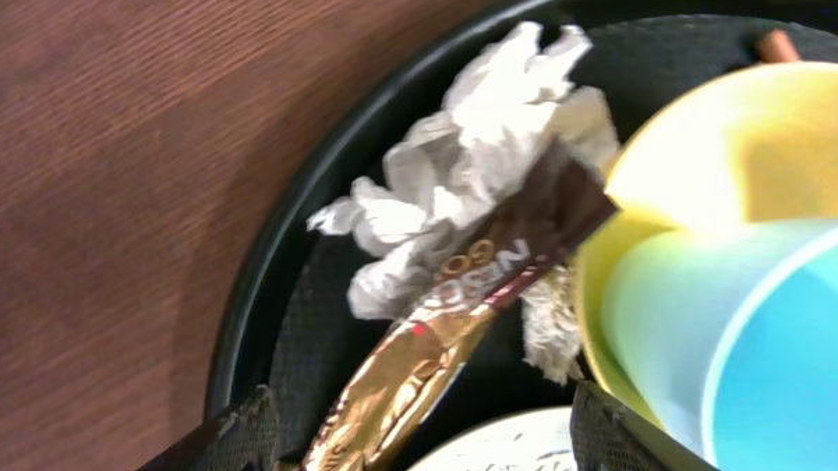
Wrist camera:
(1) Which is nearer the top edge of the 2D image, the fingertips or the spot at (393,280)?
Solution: The spot at (393,280) is closer to the top edge than the fingertips.
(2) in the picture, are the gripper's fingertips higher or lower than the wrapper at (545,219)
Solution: In the picture, the gripper's fingertips appear lower than the wrapper at (545,219).
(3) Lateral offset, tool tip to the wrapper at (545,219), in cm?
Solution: For the wrapper at (545,219): 3.4 centimeters to the right.
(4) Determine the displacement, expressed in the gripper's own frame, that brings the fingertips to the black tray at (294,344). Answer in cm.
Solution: Measured from the fingertips in the gripper's own frame, the black tray at (294,344) lies 5.2 centimeters to the left, 4.0 centimeters down and 7.2 centimeters forward.
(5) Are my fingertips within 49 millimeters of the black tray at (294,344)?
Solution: no
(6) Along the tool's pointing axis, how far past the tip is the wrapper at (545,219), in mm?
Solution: Roughly 48 millimeters.
